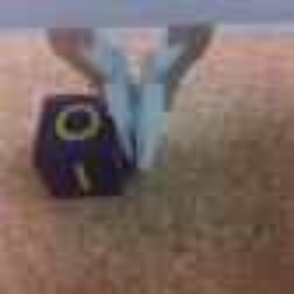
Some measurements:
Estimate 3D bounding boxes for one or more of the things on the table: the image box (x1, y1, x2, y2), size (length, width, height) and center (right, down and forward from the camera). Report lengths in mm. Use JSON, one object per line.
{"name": "dark purple cube", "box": [32, 94, 122, 200], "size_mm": [38, 34, 38], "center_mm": [-30, -1, 175]}

